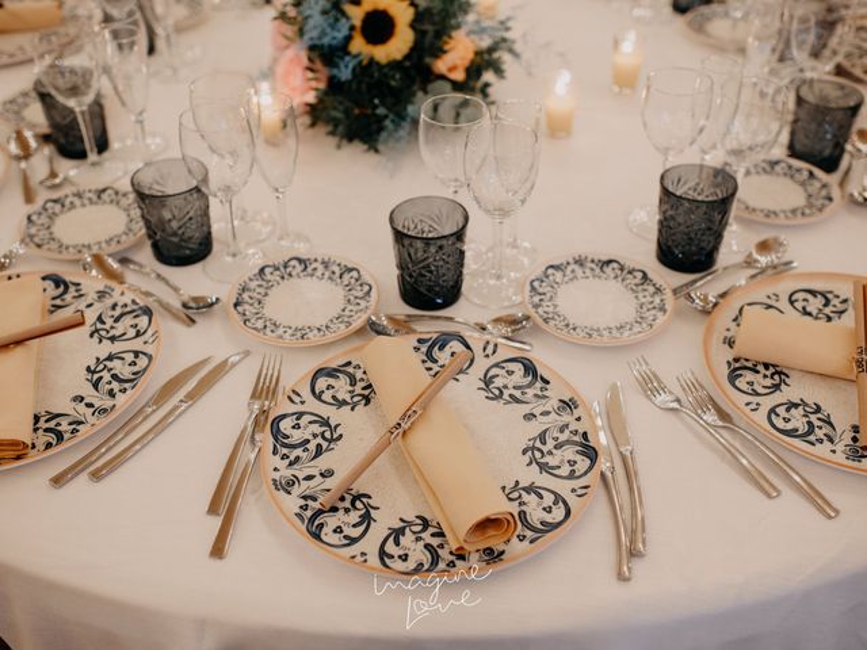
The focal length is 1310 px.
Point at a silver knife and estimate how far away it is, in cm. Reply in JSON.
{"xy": [614, 497], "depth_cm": 115.7}
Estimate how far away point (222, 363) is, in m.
1.313
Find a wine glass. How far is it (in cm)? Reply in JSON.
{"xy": [499, 198], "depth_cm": 138.2}
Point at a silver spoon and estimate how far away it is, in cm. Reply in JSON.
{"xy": [408, 329], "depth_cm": 135.6}
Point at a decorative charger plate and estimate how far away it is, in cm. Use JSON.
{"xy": [389, 490], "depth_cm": 115.4}
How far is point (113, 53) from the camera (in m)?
1.606
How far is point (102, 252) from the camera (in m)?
1.480
